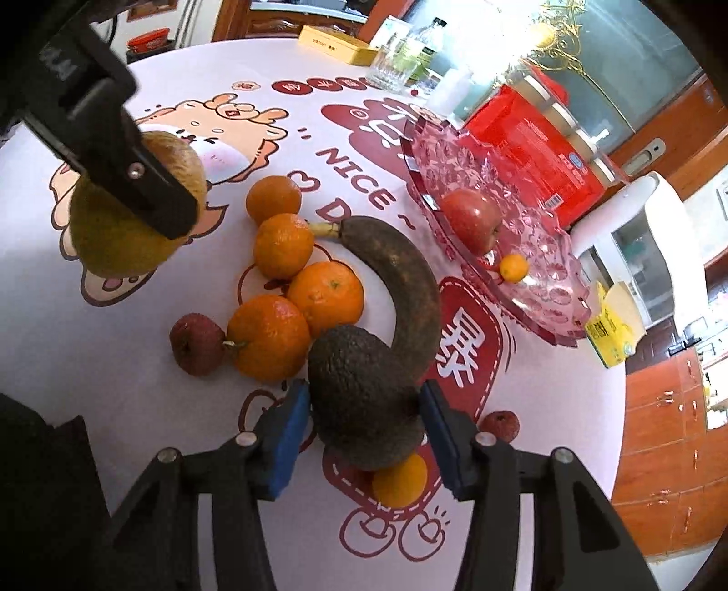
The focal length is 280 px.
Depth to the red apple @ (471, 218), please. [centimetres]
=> Roughly 21.7 centimetres.
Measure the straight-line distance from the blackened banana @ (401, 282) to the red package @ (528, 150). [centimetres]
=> Roughly 40.3 centimetres.
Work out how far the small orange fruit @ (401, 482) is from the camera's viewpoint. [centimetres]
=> Roughly 13.2 centimetres.
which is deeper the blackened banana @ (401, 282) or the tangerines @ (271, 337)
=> The blackened banana.
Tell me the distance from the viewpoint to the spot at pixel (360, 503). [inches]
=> Roughly 5.6 inches.
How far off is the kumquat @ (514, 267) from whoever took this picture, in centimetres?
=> Roughly 26.6 centimetres.
